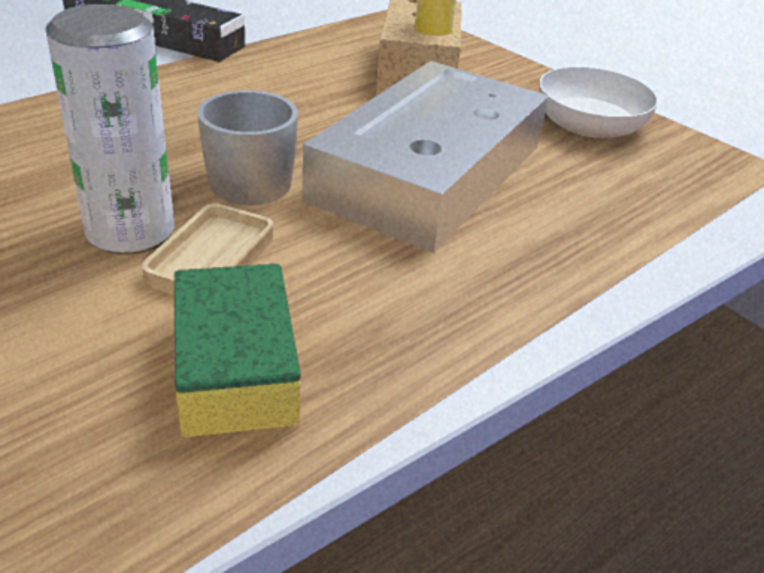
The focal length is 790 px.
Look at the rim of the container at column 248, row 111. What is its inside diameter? about 5.7cm
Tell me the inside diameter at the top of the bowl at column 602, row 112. about 9.3cm
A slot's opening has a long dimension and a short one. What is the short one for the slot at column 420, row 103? about 2.6cm
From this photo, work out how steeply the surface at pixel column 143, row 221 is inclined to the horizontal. about 90 degrees
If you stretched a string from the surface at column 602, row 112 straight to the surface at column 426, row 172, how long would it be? about 24.5cm
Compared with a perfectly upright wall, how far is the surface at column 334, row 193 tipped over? about 0 degrees
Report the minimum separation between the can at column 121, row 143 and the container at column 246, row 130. about 3.5cm
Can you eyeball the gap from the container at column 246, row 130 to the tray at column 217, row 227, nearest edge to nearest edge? about 1.8cm
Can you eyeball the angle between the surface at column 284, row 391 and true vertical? about 3 degrees
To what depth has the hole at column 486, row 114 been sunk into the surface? about 0.6cm
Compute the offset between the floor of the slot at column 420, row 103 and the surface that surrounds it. about 0.5cm
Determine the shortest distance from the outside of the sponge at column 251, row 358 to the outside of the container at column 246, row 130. about 10.9cm
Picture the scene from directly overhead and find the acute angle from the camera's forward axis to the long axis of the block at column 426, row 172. about 28 degrees
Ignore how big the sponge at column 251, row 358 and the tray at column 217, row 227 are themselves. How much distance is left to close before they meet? about 1.3cm
